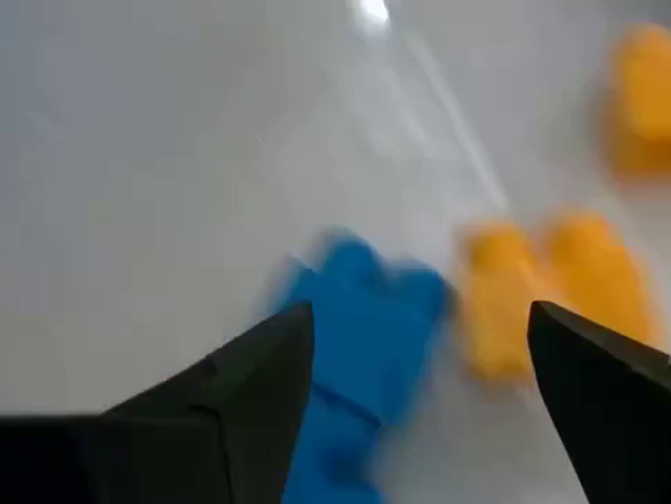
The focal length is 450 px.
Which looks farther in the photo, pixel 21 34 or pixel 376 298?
pixel 21 34

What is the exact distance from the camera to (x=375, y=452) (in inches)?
7.19

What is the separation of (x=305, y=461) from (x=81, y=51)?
0.301 m

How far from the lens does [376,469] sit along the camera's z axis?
0.181m

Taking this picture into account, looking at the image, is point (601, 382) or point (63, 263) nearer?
point (601, 382)

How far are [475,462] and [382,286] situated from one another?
78mm

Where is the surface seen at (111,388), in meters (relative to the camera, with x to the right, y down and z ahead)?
(-0.105, 0.064, 0.224)

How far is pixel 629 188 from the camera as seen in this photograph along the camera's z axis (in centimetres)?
18.9

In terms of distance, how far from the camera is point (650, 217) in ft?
0.600

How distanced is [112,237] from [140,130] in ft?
0.218

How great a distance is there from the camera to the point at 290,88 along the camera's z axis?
257mm

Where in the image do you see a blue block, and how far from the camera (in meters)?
[357, 336], 0.168 meters

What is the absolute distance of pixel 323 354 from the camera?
169 millimetres

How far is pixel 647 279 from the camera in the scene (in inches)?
6.90

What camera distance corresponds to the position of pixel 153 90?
11.19 inches

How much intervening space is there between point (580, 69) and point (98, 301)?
270 millimetres

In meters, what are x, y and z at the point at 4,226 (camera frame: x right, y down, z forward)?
(-0.188, -0.015, 0.277)
